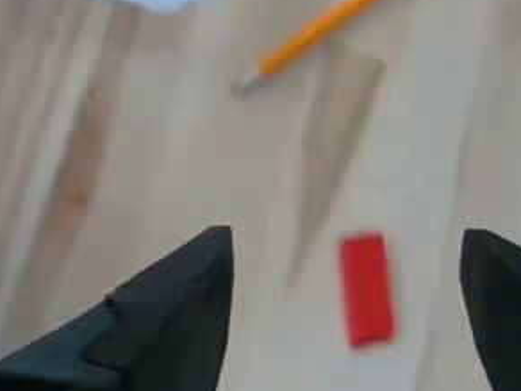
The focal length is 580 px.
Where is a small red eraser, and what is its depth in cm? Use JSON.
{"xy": [366, 295], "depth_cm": 26.8}
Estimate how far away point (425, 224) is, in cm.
28.4
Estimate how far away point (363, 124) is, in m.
0.277
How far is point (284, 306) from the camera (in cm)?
25.6
